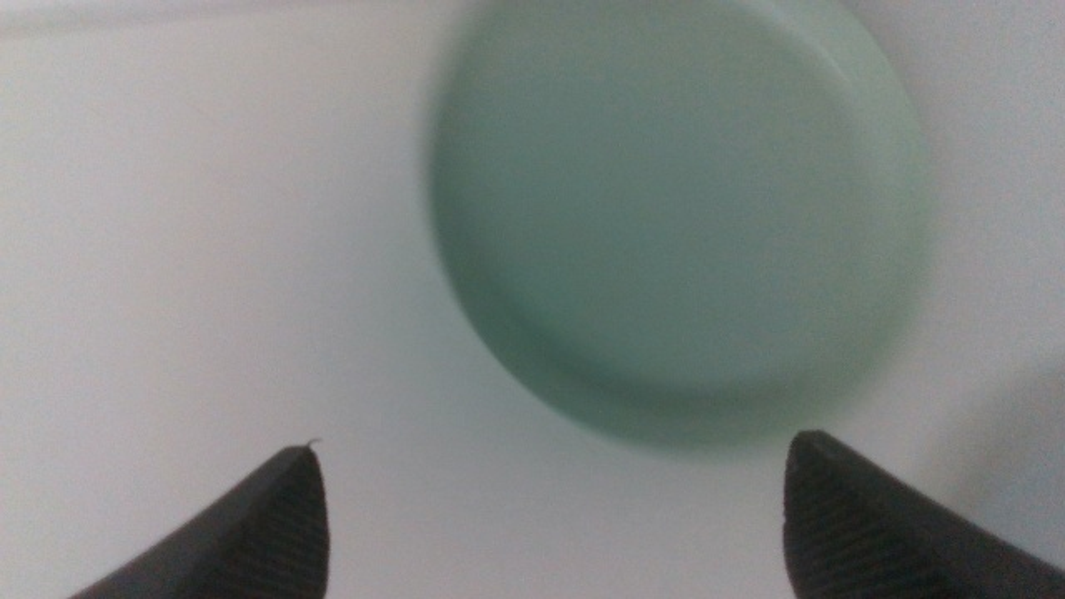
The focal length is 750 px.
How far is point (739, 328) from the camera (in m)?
0.283
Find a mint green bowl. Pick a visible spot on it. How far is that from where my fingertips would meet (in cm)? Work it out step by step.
Where the fingertips would meet: pixel (557, 496), depth ~ 11.9 cm
Mint green bowl: pixel (674, 207), depth ~ 28.8 cm
Forward = object depth - fingertip depth = 28.8 - 11.9 = 16.9 cm
Right of the fingertips ~ 5.0 cm
Down from the fingertips ~ -6.7 cm
Distance = sqrt(forward**2 + right**2 + down**2) = sqrt(16.9**2 + 5.0**2 + (-6.7)**2) = 18.9 cm
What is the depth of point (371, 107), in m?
0.279
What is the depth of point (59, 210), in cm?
26.6
